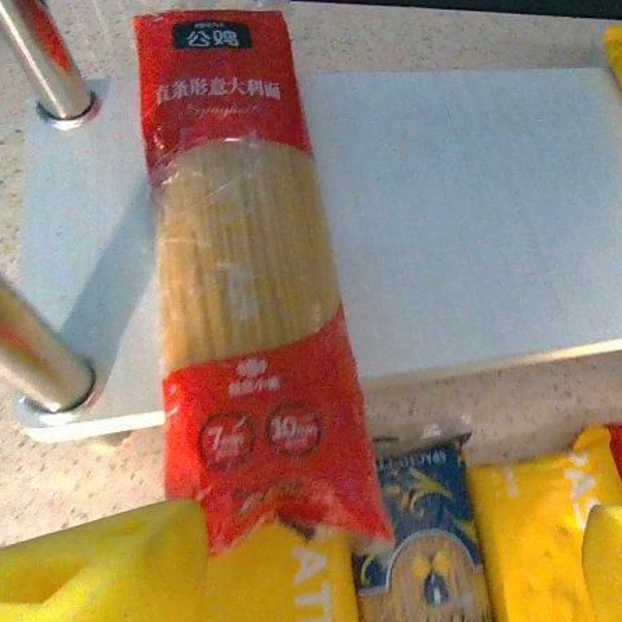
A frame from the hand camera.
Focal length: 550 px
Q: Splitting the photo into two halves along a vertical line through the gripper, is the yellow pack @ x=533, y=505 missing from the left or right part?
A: left
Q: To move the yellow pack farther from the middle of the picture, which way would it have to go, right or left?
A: right
